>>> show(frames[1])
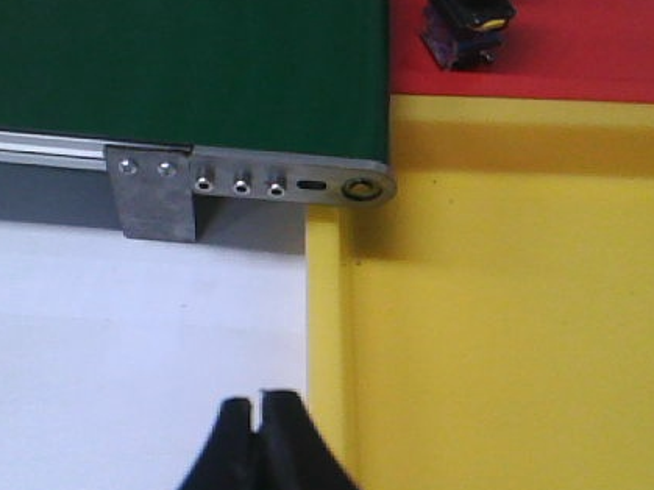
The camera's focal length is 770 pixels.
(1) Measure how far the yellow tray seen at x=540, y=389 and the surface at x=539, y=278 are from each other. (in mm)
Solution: 52 millimetres
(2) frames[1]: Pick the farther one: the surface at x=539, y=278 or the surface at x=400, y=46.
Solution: The surface at x=400, y=46
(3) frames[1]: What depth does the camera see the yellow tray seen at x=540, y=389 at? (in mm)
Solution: 333 millimetres
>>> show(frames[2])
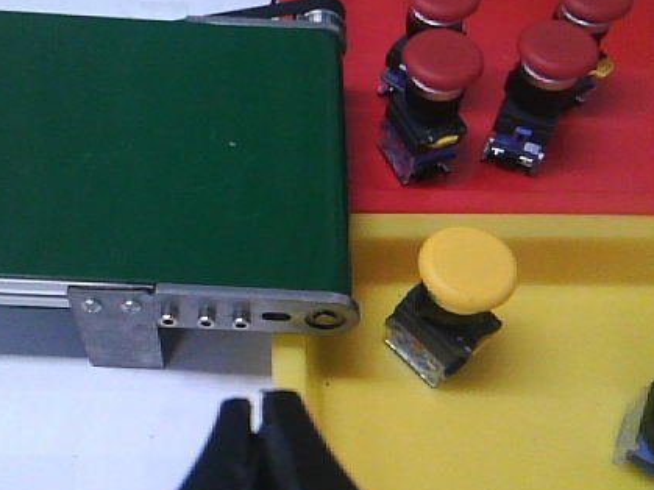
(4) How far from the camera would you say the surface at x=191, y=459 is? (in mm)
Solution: 327 millimetres
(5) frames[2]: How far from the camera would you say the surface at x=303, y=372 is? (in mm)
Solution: 318 millimetres
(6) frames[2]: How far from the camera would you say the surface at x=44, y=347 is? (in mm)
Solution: 347 millimetres
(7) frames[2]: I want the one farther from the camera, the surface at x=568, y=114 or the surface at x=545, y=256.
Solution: The surface at x=568, y=114
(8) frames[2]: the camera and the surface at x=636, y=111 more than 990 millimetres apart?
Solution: Nope
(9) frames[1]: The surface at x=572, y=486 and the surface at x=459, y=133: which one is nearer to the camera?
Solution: The surface at x=572, y=486
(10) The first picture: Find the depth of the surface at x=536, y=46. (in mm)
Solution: 431 millimetres
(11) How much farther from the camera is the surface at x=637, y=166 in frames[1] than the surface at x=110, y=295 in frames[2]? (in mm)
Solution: 95 millimetres
